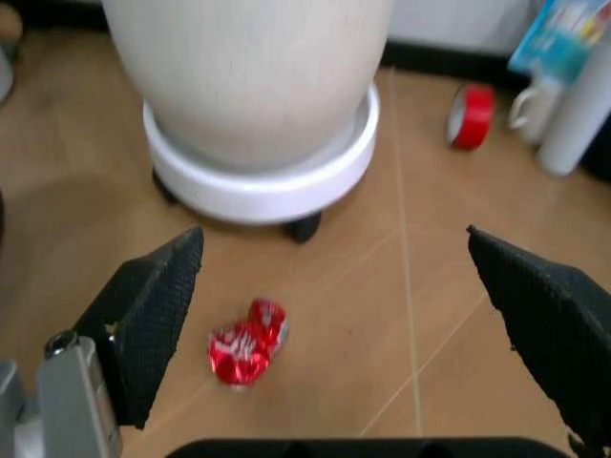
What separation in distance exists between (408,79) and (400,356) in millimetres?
601

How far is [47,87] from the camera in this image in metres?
0.711

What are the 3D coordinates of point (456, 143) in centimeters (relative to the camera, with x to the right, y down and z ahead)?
(32.0, -13.8, 63.3)

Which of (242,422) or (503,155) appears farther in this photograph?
(503,155)

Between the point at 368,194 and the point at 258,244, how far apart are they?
8.59 inches

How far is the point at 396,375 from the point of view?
1.300 feet

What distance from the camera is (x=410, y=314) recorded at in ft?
1.452

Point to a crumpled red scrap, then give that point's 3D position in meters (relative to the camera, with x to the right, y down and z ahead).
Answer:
[246, 344], at (-0.066, 0.101, 0.373)

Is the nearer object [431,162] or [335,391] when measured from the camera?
[335,391]

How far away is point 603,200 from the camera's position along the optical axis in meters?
0.592

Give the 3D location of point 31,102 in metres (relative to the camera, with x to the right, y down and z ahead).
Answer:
(-0.597, -0.217, 0.677)

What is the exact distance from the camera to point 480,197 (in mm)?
580

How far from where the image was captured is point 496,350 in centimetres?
42.0

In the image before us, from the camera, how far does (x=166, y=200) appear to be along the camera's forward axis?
537mm

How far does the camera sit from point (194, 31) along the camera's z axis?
0.996ft

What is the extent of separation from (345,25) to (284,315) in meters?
0.264

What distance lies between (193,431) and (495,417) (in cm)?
36.1

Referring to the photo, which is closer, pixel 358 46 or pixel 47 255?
pixel 358 46
